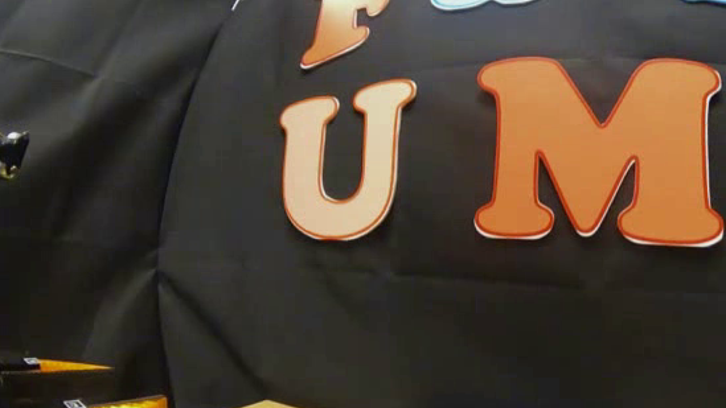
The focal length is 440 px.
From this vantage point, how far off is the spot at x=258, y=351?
It's about 82.4 cm away.
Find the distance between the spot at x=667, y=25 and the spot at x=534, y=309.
Looks like 55.1 cm.
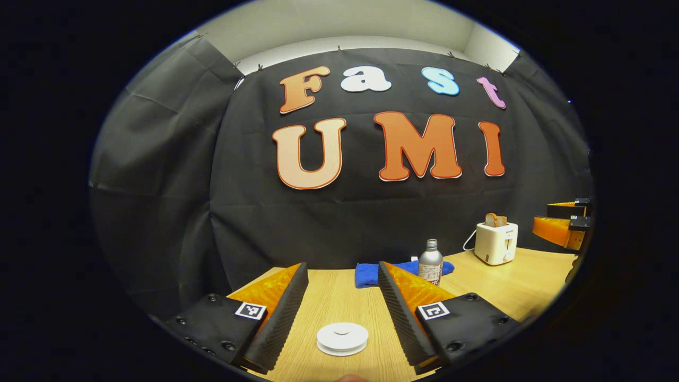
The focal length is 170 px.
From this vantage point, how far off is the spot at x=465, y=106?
It's about 57.2 cm away.
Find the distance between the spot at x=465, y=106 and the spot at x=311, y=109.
Looks like 77.2 cm.
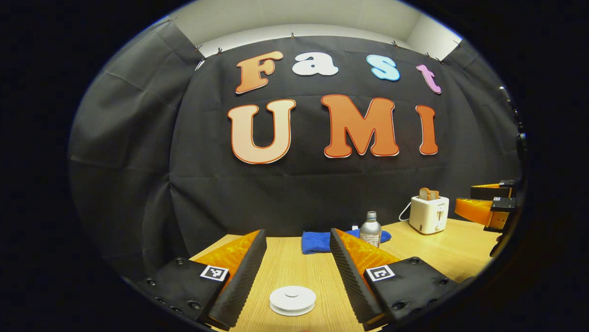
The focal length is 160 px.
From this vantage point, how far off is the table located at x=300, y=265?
It's about 39.2 cm away.
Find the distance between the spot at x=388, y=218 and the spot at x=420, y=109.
Looks like 67.3 cm.
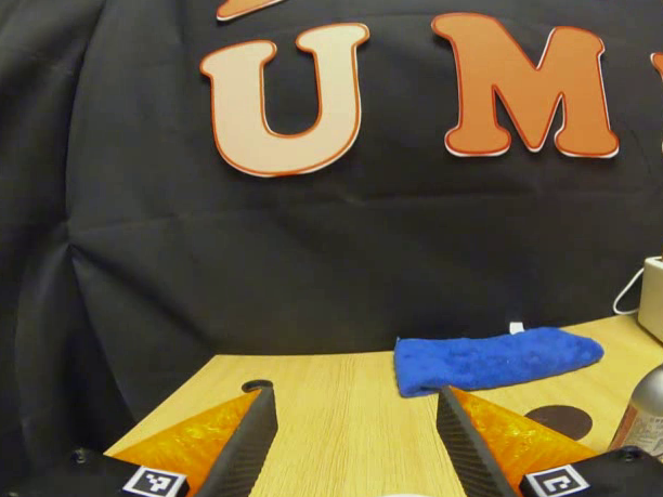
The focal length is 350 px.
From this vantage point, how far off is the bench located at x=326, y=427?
It's about 41.2 cm away.
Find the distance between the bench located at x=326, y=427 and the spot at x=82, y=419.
Looks like 52.8 cm.
